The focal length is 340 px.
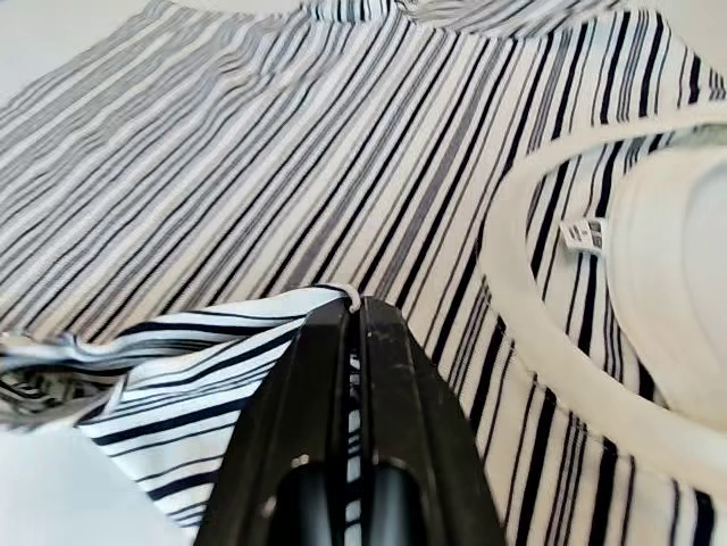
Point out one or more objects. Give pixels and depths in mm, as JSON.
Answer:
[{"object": "plain ribbed collar", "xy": [502, 273], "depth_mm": 145}]

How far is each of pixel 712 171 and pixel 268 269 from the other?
206mm

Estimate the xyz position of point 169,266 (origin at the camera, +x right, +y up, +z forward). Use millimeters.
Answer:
(-98, 13, 171)

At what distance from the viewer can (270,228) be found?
17.7 centimetres

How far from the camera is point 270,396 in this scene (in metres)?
0.063

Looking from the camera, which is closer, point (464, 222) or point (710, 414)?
point (710, 414)

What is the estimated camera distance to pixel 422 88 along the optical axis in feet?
0.736

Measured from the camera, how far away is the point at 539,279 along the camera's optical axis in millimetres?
140

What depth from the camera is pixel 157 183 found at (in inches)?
8.03

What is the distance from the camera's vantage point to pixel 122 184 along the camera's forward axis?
8.14 inches

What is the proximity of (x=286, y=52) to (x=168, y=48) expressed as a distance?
4.48 inches

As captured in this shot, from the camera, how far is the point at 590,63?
0.215 meters

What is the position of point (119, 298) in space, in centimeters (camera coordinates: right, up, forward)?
(-11.8, -0.3, 16.5)

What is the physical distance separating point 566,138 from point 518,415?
15.0cm

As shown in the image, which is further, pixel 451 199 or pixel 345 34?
pixel 345 34

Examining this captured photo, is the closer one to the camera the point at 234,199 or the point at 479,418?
the point at 479,418

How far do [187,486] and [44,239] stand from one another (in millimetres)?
183

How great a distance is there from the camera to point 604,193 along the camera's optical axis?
158 millimetres
